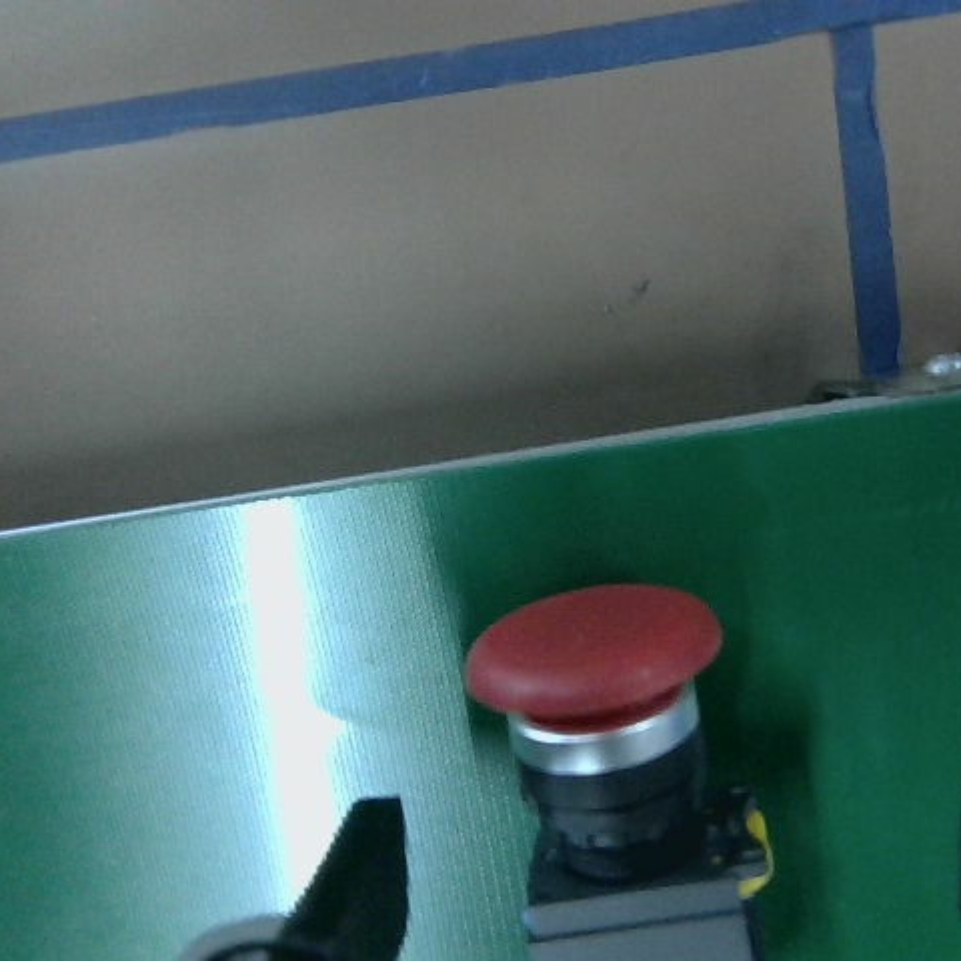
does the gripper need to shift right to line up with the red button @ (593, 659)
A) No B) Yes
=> A) No
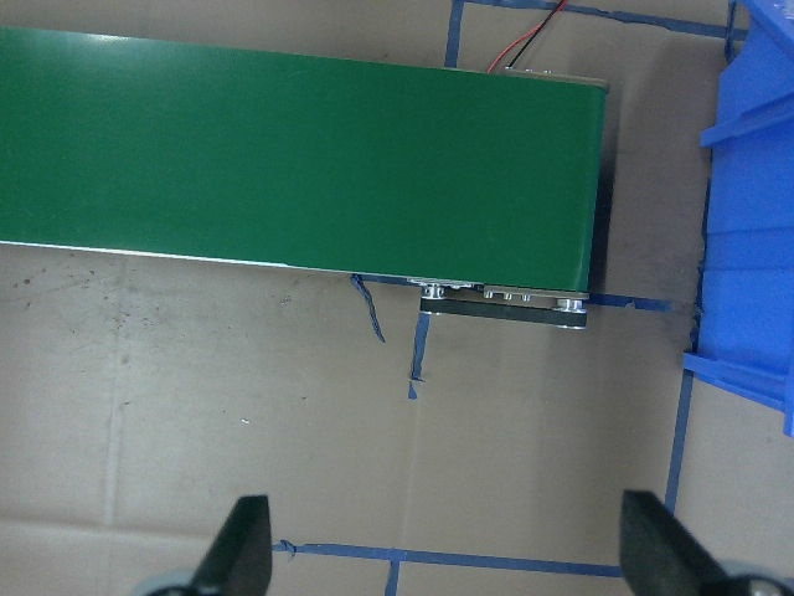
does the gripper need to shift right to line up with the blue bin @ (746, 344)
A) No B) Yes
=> B) Yes
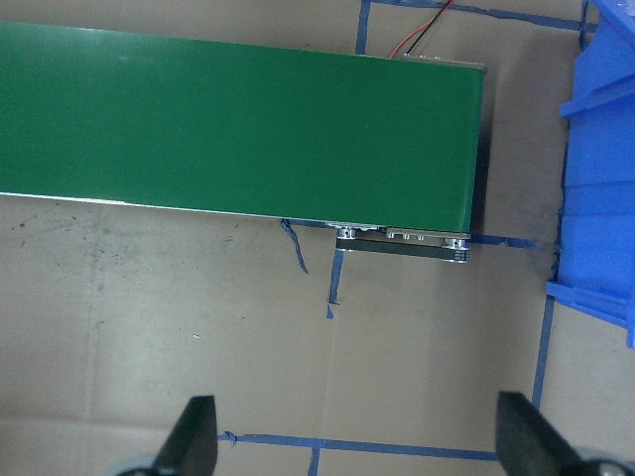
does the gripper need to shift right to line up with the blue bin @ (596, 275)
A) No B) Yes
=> B) Yes
